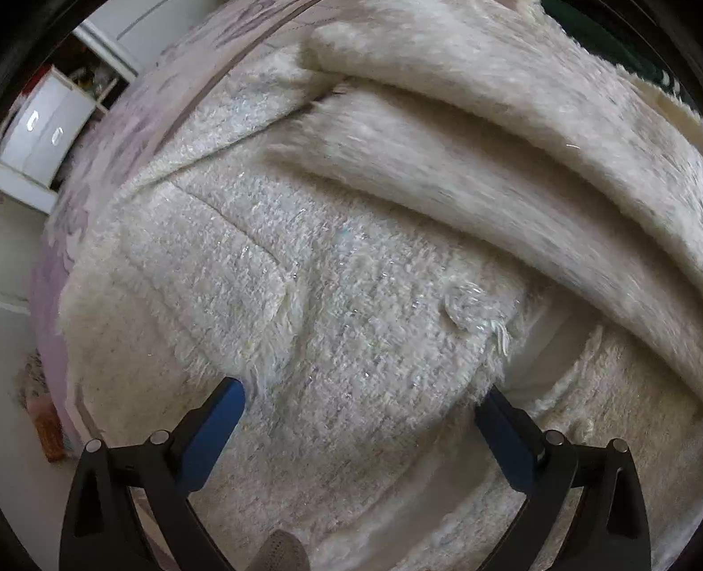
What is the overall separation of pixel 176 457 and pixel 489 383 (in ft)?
0.385

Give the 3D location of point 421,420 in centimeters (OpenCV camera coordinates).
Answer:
(2.9, 5.5, 10.0)

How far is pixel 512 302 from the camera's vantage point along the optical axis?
10.2cm

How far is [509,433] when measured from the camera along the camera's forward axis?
2.76 inches

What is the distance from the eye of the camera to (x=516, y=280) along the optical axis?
10.3 centimetres

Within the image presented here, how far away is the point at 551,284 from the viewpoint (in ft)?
0.333

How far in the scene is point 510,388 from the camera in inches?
3.84

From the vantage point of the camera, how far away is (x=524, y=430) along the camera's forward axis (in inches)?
2.59

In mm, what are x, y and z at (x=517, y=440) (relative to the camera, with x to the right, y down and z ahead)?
(52, 48, 64)

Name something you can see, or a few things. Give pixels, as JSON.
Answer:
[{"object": "fluffy cream garment", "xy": [344, 283]}, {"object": "lilac patterned sheet", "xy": [107, 144]}]

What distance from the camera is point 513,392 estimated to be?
97 mm

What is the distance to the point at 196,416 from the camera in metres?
0.077
